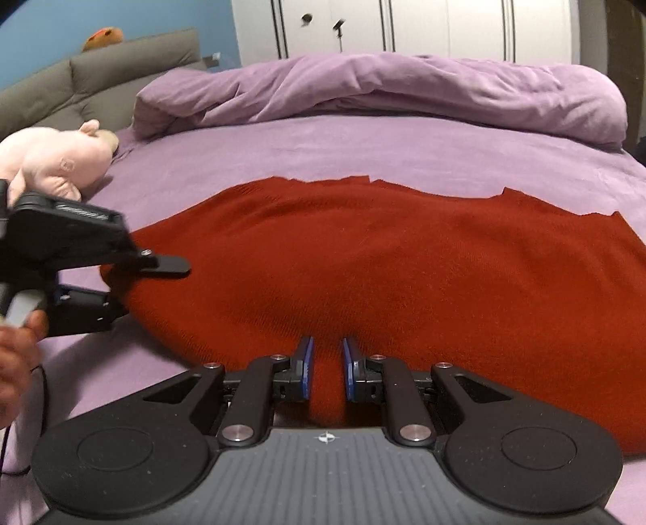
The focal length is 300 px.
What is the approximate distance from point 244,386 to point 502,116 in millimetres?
708

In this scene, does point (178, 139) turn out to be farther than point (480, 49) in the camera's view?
No

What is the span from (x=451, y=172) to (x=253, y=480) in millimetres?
377

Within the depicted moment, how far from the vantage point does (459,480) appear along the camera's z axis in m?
0.040

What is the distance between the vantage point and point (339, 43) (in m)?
1.555

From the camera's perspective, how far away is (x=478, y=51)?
50.26 inches

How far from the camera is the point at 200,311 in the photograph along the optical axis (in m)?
0.167

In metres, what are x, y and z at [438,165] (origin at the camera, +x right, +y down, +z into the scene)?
(0.148, -0.143, 0.360)

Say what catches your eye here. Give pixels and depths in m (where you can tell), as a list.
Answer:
- rumpled lilac duvet [383, 88]: 0.599 m
- pink plush toy [56, 161]
- lilac plush bed sheet [363, 149]: 0.434 m
- rust-red knitted garment [383, 263]

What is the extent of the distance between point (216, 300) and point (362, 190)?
14.7cm

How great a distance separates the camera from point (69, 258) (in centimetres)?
13.6

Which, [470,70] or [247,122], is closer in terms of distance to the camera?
[470,70]

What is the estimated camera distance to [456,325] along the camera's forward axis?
132 millimetres

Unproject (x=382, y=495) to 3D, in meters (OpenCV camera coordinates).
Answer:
(0.009, 0.037, 0.039)

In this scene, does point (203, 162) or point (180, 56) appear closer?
point (203, 162)

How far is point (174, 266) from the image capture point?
0.192 metres

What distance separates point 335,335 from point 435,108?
25.63 inches

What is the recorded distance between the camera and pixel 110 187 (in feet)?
1.707
